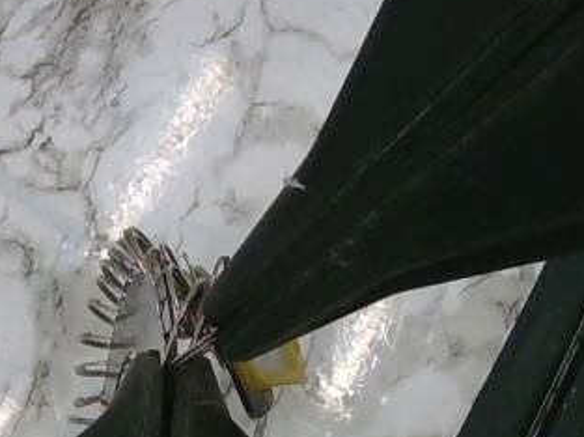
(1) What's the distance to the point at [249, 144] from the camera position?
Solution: 34.7 cm
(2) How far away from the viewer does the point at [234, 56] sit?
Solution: 35.8 cm
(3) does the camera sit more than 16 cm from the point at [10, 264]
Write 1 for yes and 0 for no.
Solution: 1
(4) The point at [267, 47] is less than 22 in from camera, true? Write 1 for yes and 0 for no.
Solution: 1
